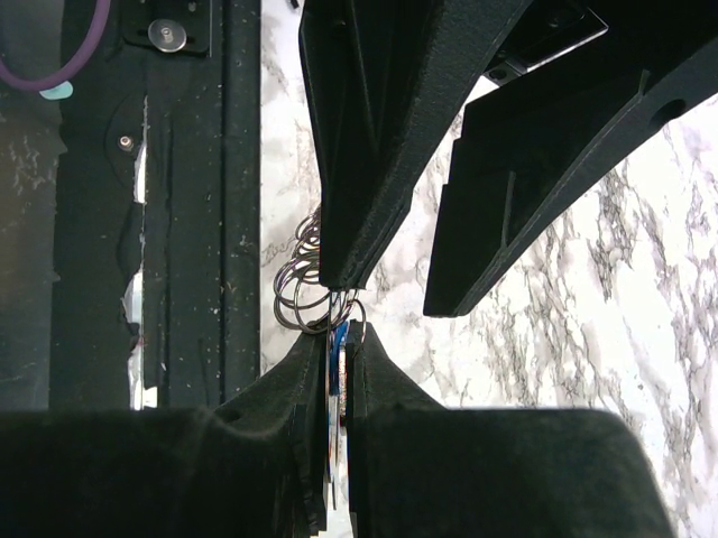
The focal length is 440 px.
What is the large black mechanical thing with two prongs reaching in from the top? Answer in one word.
Gripper
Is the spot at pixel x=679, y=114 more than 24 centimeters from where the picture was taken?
no
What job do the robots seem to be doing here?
Handling a small item with metal rings
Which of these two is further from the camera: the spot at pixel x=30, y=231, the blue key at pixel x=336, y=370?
the spot at pixel x=30, y=231
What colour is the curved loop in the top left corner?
The curved loop is purple.
